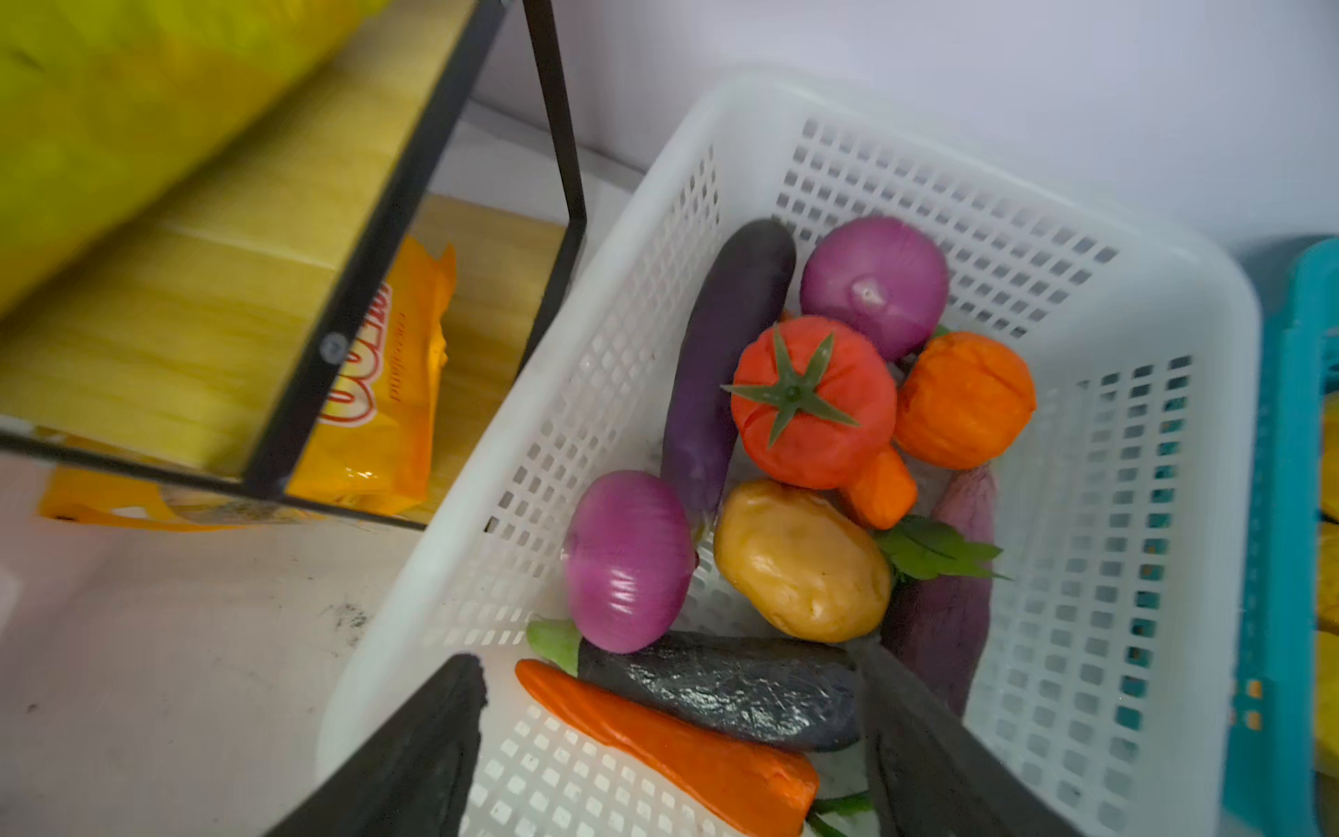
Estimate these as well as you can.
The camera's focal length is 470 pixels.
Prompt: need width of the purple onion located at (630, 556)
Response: about 56 mm

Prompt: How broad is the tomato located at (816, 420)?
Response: about 70 mm

